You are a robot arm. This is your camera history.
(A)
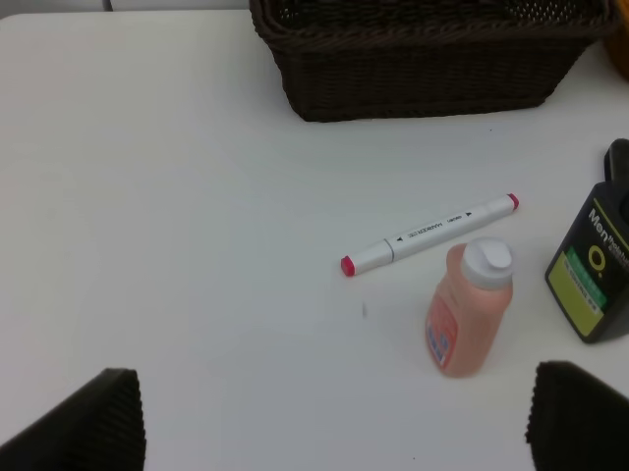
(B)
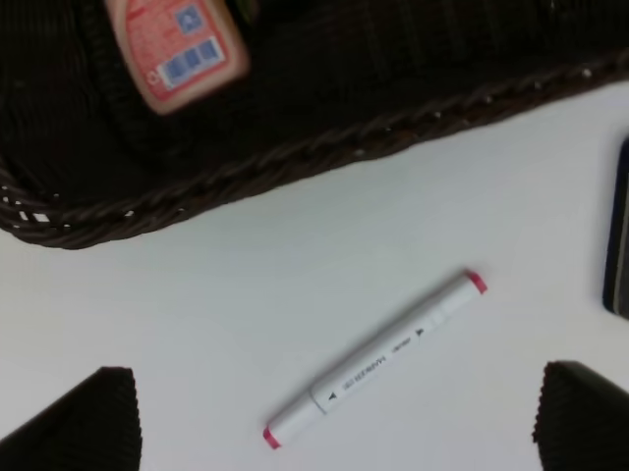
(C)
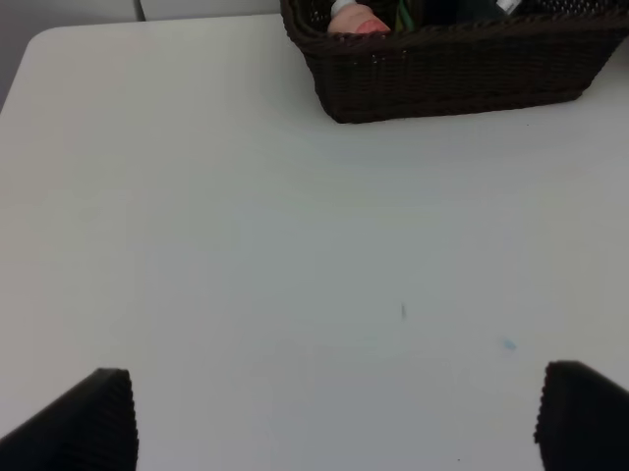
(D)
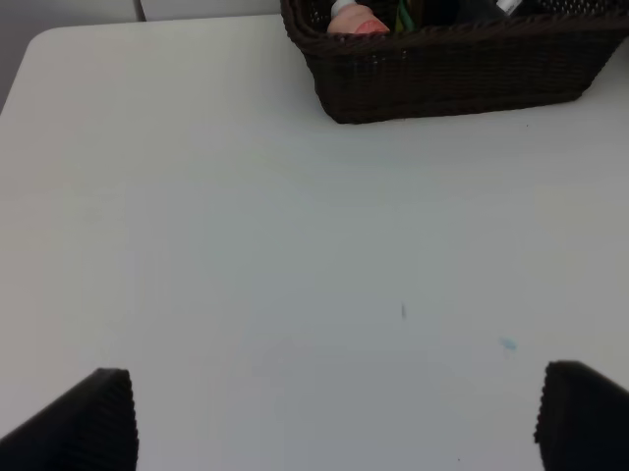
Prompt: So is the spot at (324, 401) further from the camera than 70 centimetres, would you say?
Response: no

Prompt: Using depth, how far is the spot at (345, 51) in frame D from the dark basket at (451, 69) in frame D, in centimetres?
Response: 9.1 centimetres

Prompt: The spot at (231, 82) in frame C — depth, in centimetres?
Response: 55.9 centimetres

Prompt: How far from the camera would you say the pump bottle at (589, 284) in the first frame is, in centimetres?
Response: 38.0 centimetres

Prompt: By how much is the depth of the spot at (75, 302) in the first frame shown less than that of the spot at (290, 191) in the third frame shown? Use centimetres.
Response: 7.4 centimetres

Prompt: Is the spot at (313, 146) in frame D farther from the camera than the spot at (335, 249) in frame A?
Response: yes

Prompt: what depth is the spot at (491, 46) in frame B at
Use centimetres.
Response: 29.0 centimetres

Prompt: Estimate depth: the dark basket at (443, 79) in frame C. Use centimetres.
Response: 47.2 centimetres

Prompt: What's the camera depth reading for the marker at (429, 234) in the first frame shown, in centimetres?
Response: 44.3 centimetres

